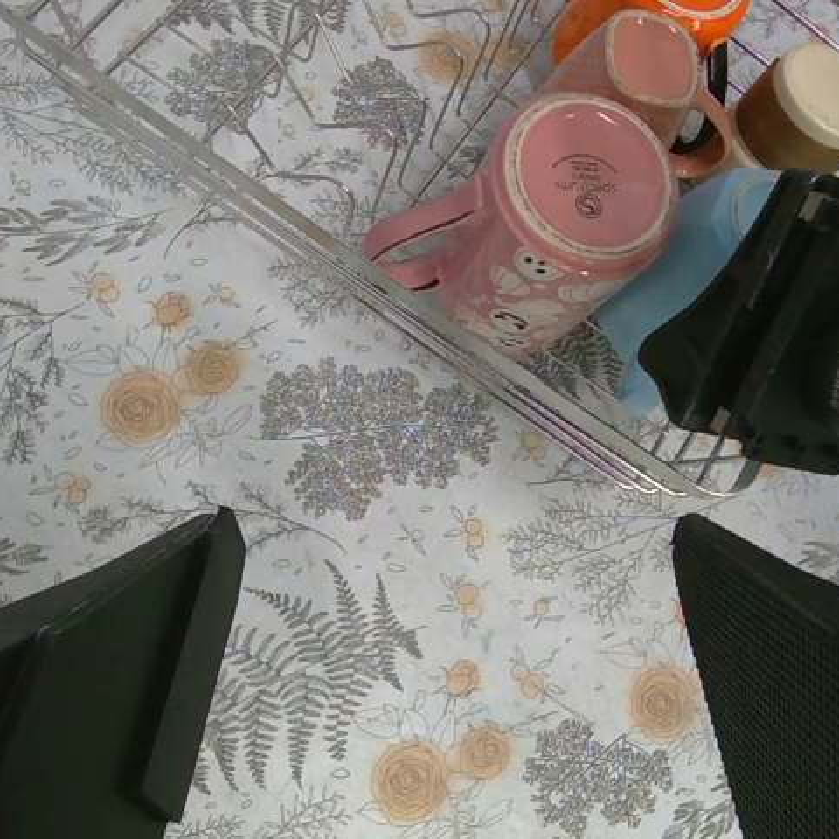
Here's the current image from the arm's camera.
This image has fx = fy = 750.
Which word wrongly describes where the light blue mug at (x=724, y=201) is relative to the salmon mug at (x=554, y=222), left or right? left
If x runs from the photo's left edge rightward, is the light blue mug at (x=724, y=201)'s x minus the salmon mug at (x=554, y=222)'s x positive? yes
